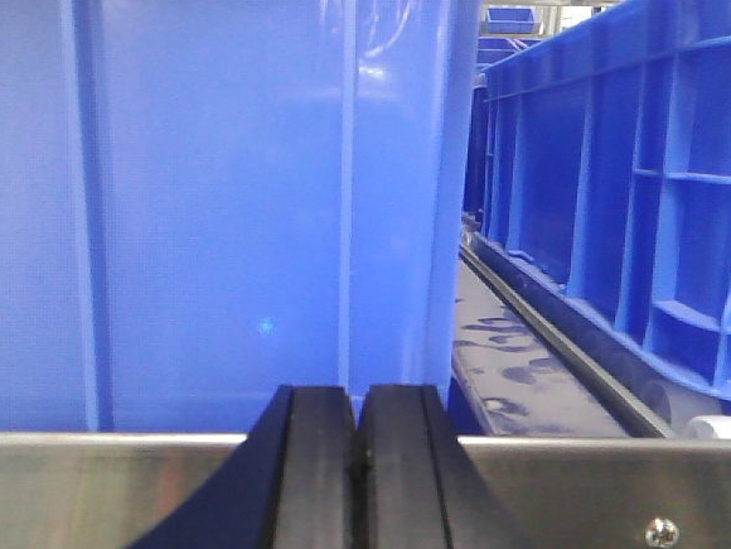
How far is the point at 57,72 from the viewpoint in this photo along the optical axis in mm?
176

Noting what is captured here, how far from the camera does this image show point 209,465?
0.20m

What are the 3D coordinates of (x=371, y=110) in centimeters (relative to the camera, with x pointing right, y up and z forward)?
(0.2, 4.9, 18.4)

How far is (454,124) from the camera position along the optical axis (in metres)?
0.19

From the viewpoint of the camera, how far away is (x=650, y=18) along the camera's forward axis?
26.7cm

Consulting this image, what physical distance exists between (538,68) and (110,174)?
328 mm

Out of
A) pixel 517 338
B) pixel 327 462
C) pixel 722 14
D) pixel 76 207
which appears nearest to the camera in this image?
pixel 327 462

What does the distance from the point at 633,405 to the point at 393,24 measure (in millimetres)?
191

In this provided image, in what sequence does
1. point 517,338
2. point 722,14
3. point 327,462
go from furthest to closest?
point 517,338
point 722,14
point 327,462

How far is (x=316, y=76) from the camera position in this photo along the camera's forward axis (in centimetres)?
18.1

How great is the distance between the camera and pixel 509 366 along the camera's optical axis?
0.31 metres

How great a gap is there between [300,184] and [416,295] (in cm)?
5.2

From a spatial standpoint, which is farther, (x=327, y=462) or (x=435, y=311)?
(x=435, y=311)

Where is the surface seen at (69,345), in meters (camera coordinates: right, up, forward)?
(-0.094, -0.022, 0.198)

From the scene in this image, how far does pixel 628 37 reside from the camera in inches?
11.33

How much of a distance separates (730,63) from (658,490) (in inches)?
5.90

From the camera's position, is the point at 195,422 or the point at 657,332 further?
the point at 657,332

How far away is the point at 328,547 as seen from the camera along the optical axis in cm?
7.5

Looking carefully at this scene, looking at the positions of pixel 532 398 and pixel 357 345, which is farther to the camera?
pixel 532 398

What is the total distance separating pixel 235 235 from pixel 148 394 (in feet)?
0.20

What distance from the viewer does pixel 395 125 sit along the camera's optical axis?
18.6cm

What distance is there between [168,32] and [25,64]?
0.139 feet

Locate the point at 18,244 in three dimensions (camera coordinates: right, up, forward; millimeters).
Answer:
(-107, 9, 189)
